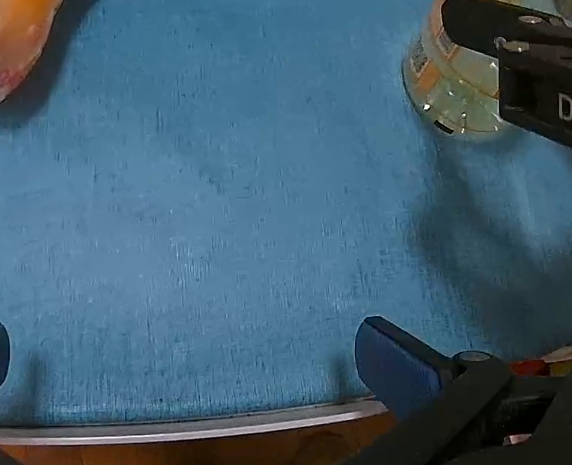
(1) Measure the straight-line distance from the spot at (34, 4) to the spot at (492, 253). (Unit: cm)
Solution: 20.9 cm
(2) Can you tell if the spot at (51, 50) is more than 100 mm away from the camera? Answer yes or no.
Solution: Yes
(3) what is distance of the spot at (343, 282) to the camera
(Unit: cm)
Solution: 21.3 cm
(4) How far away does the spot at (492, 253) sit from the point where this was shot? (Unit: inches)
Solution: 9.1 in
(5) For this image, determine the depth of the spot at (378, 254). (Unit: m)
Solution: 0.219 m
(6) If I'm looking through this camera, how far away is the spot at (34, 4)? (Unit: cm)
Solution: 17.5 cm
